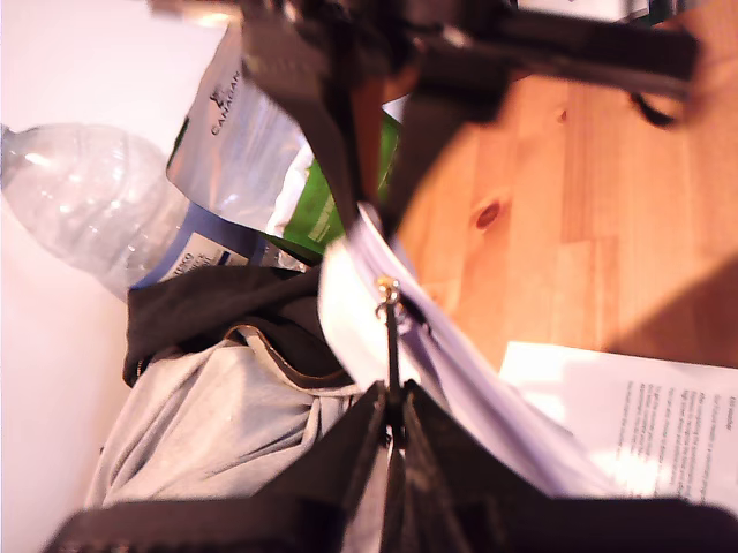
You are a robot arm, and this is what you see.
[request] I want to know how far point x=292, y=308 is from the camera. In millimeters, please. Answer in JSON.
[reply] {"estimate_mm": 484}
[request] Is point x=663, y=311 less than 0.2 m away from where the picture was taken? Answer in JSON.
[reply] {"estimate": false}
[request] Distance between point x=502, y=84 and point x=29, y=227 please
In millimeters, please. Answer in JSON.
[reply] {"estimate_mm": 508}
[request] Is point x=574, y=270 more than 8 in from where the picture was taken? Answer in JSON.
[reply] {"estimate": true}
